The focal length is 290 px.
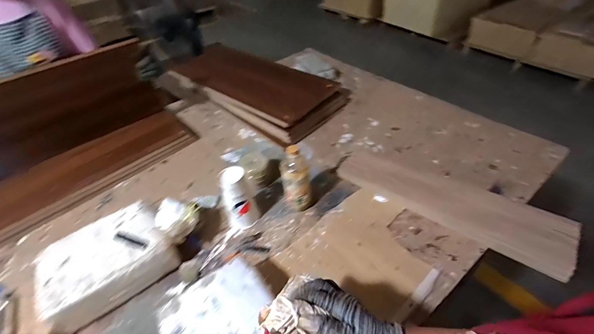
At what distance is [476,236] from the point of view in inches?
27.05

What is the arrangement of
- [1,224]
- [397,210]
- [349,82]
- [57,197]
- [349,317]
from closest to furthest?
[349,317]
[397,210]
[1,224]
[57,197]
[349,82]

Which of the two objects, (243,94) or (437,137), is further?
(243,94)

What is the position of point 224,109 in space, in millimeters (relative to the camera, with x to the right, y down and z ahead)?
(-304, -243, 1218)

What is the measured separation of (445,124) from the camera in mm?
1042

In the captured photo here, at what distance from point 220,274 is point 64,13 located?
109.1 cm

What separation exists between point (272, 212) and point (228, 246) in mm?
320

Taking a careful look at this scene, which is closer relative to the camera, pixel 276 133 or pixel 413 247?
pixel 413 247

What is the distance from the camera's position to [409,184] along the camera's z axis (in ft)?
2.69

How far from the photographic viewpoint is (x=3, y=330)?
0.61m

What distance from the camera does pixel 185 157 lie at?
3.434 feet

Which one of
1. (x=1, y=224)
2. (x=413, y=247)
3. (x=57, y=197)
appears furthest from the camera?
(x=57, y=197)

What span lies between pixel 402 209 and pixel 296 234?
0.981 feet

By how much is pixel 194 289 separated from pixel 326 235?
0.34 metres

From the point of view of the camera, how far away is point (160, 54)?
72.46 inches

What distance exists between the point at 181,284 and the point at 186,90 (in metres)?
0.92

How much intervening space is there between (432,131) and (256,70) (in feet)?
2.55

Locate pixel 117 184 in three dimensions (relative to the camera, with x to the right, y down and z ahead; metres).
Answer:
(-0.603, 0.060, 0.971)

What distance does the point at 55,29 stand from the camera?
3.305ft

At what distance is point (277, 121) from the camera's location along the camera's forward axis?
3.338 feet

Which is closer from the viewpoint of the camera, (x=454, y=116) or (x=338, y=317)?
(x=338, y=317)

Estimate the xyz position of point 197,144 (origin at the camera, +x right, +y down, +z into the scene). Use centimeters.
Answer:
(-37.8, -8.5, 110.0)

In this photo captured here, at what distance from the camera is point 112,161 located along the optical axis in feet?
3.84
